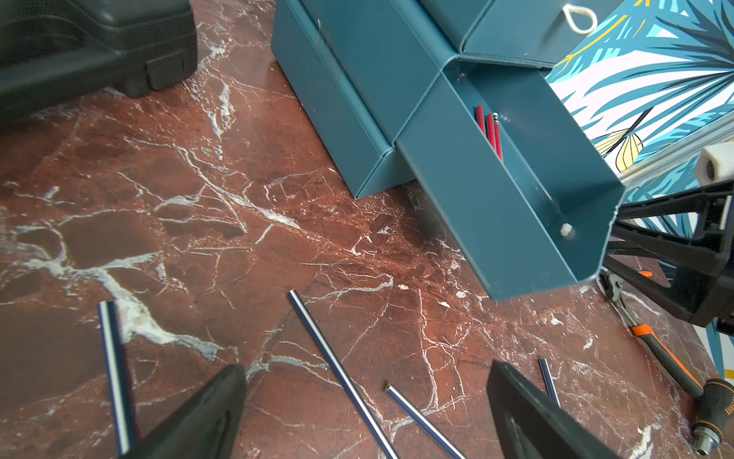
For the bottom drawer at [505, 204] versus the black case at [75, 46], the item nearer the tool tip is the bottom drawer.
